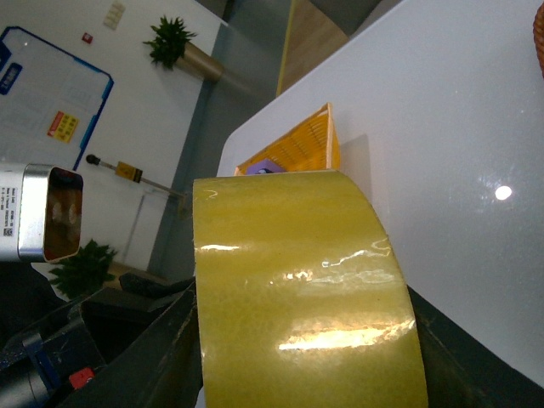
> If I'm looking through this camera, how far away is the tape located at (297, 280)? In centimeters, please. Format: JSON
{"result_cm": 7.7}
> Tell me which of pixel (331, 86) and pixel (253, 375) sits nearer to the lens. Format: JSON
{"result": "pixel (253, 375)"}
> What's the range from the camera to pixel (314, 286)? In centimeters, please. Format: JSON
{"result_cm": 7.6}
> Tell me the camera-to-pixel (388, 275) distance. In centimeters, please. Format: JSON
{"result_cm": 7.8}
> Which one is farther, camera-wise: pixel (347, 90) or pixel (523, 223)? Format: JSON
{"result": "pixel (347, 90)"}
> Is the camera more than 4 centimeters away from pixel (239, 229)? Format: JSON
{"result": true}
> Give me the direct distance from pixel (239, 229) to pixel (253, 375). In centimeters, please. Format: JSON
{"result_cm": 3.2}
